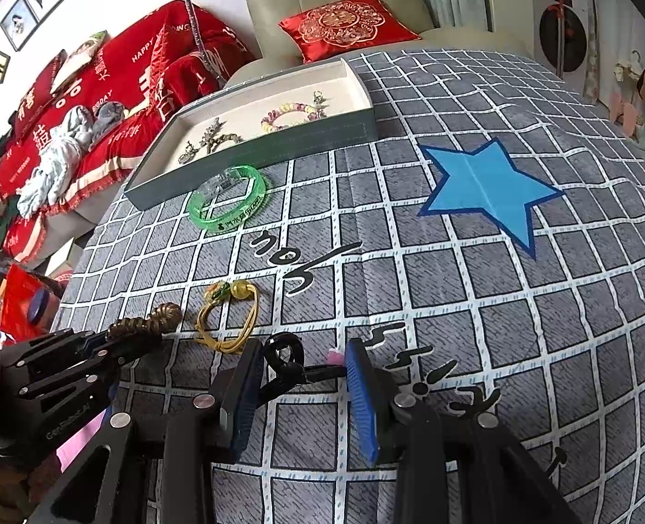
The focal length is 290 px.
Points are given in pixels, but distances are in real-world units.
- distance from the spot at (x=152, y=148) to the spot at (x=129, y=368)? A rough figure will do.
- ~310 mm
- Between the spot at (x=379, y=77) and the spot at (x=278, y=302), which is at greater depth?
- the spot at (x=379, y=77)
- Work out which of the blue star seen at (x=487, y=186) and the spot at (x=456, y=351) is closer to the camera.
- the spot at (x=456, y=351)
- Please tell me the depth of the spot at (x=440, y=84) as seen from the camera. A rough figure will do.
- ~302 mm
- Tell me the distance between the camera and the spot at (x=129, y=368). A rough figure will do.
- ~174 mm
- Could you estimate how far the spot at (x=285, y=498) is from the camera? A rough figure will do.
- ~108 mm
